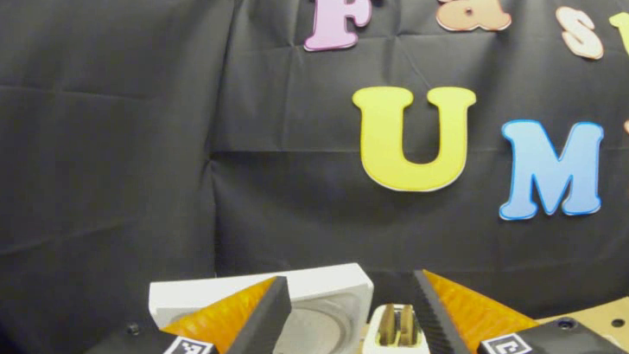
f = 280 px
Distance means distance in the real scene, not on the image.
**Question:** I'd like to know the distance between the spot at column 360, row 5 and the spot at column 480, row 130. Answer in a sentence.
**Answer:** I'd say 657 millimeters.

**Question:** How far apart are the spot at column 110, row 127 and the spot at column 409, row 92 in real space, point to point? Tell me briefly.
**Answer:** About 882 millimeters.

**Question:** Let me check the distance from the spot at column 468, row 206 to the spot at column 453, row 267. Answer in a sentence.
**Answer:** They're about 220 millimeters apart.

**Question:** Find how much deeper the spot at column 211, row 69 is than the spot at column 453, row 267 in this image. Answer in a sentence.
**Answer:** The spot at column 211, row 69 is 211 millimeters farther back.

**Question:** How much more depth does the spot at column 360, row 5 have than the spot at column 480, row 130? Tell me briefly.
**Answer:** 130 millimeters behind.

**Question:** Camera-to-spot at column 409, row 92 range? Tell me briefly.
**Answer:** Somewhere near 766 millimeters.

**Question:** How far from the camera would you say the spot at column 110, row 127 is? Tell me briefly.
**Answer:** Approximately 593 millimeters.

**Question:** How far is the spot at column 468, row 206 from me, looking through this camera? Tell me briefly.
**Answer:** Looks like 696 millimeters.

